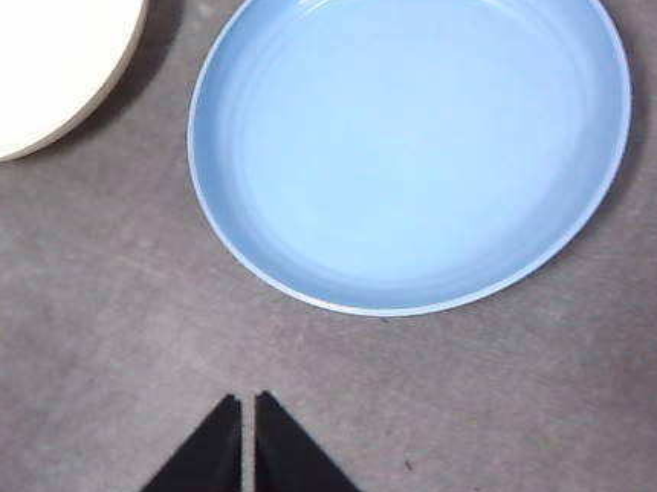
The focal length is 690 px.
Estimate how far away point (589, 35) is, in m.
0.311
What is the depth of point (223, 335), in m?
0.341
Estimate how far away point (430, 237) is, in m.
0.318
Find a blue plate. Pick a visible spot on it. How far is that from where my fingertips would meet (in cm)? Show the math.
Where the fingertips would meet: pixel (250, 416), depth ~ 12.3 cm
Blue plate: pixel (411, 116), depth ~ 33.8 cm
Forward = object depth - fingertip depth = 33.8 - 12.3 = 21.5 cm
Right of the fingertips ~ 8.1 cm
Down from the fingertips ~ -9.6 cm
Total distance = sqrt(forward**2 + right**2 + down**2) = sqrt(21.5**2 + 8.1**2 + (-9.6)**2) = 24.9 cm
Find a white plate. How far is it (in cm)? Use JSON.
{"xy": [6, 20], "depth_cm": 44.4}
